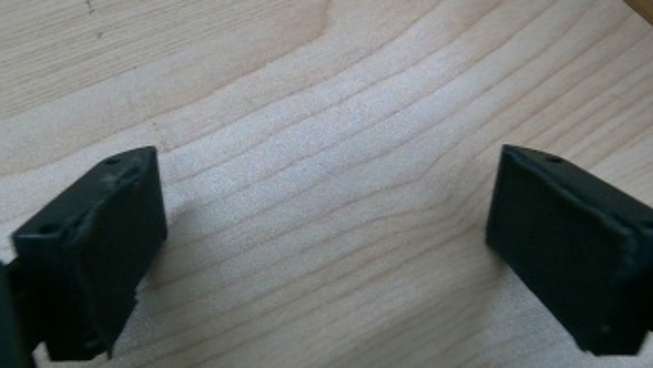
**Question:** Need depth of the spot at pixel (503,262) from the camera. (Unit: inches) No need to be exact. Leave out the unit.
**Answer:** 4

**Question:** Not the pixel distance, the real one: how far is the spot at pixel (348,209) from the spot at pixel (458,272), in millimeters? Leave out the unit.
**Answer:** 30

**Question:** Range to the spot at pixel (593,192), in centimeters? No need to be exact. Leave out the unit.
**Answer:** 7

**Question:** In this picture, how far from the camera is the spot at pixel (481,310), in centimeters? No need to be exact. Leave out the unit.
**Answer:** 10

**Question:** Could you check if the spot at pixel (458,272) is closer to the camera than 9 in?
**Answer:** Yes

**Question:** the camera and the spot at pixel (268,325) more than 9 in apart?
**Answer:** No

